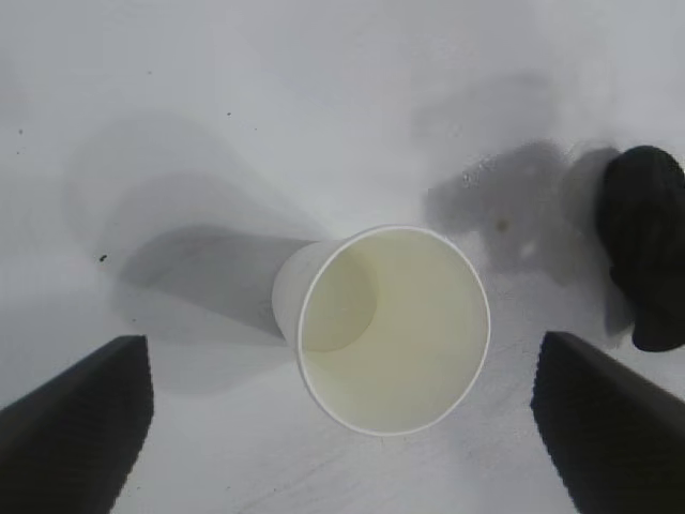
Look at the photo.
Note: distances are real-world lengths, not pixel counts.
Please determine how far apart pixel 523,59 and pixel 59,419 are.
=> Just about 264 millimetres.
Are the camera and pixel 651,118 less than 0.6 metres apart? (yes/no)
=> yes
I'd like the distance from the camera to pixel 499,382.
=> 286 millimetres, roughly.
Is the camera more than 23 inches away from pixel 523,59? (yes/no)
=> no
